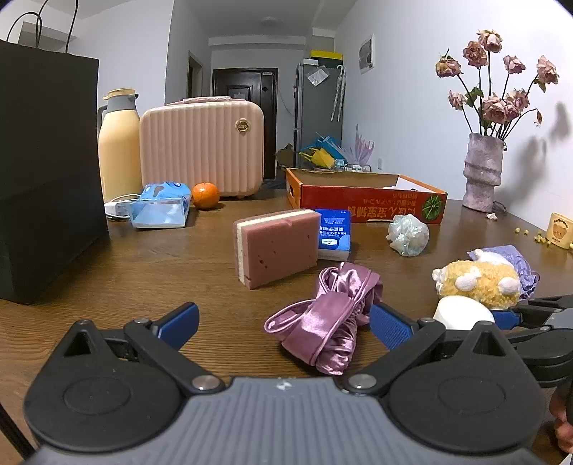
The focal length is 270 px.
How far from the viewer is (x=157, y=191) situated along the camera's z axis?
0.46 meters

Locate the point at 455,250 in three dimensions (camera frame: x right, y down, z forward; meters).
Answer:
(0.295, 0.021, 0.396)

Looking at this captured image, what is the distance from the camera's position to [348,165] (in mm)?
2191

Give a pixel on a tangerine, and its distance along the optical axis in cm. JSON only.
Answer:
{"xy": [205, 195], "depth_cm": 54.3}

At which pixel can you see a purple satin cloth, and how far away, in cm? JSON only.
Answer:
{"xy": [333, 315], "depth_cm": 17.8}

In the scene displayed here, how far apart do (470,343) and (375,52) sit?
98.91 inches

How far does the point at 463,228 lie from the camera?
510mm

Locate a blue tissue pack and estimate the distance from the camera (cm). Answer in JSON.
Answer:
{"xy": [335, 233], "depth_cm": 35.5}

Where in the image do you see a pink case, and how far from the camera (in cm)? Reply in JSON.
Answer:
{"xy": [201, 147], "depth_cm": 57.3}

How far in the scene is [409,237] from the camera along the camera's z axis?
14.26 inches

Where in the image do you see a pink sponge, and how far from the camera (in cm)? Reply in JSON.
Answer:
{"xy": [276, 247], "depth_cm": 29.0}

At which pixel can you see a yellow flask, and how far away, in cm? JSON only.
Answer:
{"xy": [118, 150], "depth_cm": 55.9}

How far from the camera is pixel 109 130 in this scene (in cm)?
53.6

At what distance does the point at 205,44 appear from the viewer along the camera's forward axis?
135.25 inches

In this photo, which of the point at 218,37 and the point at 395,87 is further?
the point at 218,37

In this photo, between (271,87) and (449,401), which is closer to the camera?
(449,401)

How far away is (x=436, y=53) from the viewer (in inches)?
40.94

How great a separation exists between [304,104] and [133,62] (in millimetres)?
2076

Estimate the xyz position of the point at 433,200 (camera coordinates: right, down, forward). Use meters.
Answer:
(0.313, -0.081, 0.500)

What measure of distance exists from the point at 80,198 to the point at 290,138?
4719mm

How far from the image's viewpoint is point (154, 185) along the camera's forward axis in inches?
19.05

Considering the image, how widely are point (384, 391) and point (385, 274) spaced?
0.28 metres
